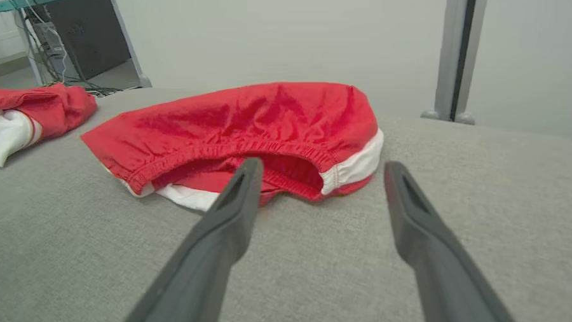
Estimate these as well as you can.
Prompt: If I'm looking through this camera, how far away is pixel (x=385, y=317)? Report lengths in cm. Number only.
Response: 17.6

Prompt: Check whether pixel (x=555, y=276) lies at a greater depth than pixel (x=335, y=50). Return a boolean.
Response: false

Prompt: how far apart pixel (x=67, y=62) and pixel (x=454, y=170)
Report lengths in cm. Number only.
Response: 202.9

